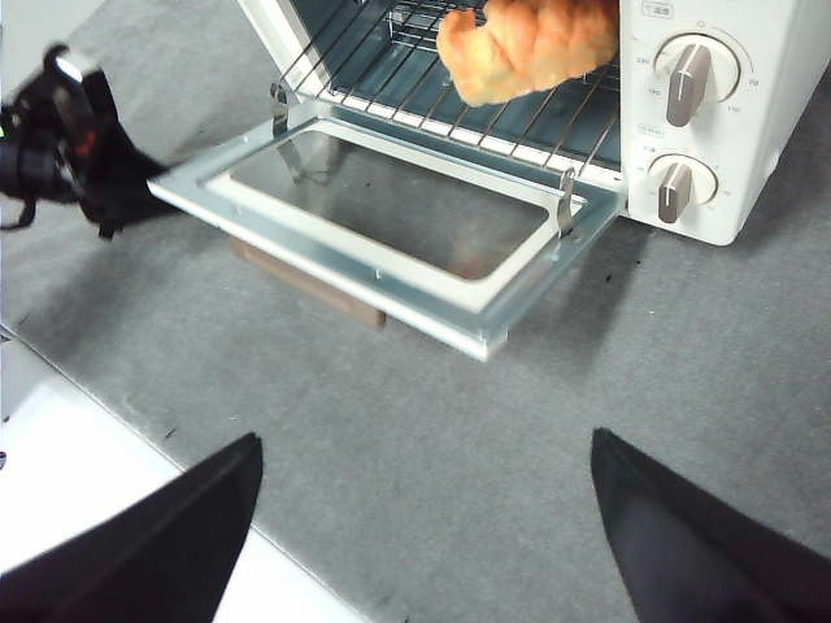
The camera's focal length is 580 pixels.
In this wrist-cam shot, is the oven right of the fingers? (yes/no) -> yes
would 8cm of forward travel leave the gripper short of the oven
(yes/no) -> yes
